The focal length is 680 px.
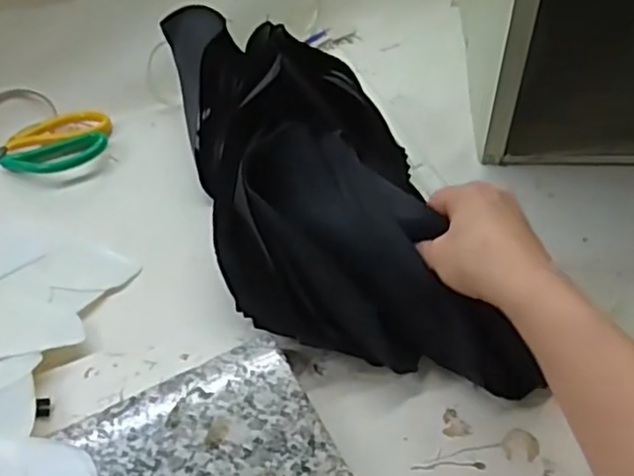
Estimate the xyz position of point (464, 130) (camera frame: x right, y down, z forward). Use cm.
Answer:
(14.7, -10.7, 68.0)

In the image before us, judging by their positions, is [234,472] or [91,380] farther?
[91,380]

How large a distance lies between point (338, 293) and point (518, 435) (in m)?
0.16

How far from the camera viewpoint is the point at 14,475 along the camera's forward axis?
0.45 meters

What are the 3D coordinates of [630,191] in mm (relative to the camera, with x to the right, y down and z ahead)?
(278, -41, 597)

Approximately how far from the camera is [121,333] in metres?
0.55

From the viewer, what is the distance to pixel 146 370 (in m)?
0.53

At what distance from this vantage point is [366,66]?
755 mm

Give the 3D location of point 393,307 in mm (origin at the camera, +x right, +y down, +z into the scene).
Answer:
(55, 49, 483)

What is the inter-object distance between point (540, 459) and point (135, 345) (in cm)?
31.8

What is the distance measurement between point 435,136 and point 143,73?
0.33m

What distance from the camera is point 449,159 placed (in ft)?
2.14

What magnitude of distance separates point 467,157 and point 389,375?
0.812 ft

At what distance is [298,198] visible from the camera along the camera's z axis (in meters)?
0.51

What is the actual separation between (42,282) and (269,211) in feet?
0.68

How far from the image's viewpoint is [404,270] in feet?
1.60

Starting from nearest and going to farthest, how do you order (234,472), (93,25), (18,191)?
(234,472) → (18,191) → (93,25)

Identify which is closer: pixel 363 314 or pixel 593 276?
pixel 363 314

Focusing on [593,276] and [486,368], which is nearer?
[486,368]

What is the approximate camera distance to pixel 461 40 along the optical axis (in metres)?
0.77

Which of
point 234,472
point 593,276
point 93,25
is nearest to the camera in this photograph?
point 234,472

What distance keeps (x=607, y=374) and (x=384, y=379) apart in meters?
0.20

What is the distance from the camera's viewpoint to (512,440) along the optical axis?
47.4cm
